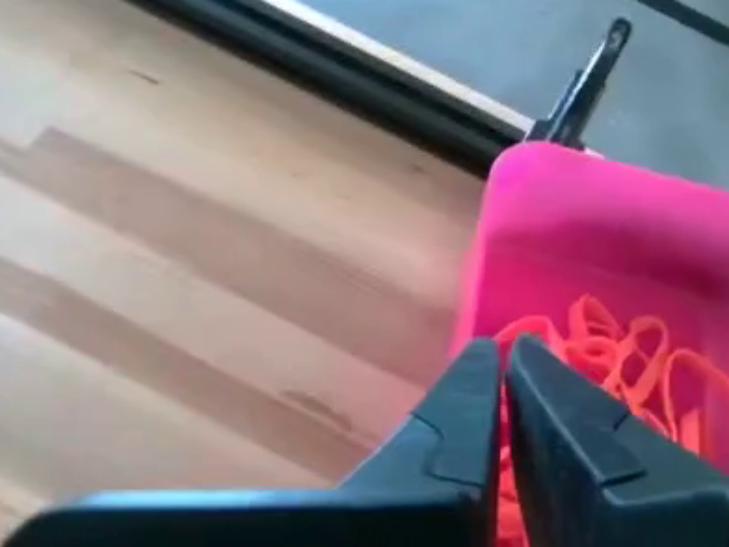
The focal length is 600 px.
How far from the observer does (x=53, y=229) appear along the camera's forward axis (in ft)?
0.807

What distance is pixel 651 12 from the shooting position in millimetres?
1477

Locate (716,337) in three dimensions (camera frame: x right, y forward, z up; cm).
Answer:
(14.4, 22.9, -2.6)

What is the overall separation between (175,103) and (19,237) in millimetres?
80

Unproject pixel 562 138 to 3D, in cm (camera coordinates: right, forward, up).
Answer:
(7.9, 23.1, 5.4)

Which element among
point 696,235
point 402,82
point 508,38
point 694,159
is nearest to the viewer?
point 696,235

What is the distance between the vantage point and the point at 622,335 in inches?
9.17

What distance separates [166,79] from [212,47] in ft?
0.085

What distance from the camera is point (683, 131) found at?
134.3 cm

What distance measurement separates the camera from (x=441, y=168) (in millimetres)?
267

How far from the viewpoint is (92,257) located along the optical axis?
0.797 feet

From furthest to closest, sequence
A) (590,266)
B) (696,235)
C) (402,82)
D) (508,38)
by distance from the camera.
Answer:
1. (508,38)
2. (402,82)
3. (590,266)
4. (696,235)

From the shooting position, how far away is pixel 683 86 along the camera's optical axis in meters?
1.393

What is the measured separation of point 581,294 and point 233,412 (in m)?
0.142

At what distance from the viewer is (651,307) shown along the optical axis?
236 millimetres

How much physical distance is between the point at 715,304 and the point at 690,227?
0.045 m

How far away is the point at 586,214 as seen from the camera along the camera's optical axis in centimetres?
21.6

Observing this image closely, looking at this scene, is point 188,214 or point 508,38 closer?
point 188,214

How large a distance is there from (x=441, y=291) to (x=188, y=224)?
104mm

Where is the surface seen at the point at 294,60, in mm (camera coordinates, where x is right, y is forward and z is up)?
(-30, 269, 93)

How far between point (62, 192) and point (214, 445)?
0.117 meters

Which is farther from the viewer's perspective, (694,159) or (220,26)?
(694,159)

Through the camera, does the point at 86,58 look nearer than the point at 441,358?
No
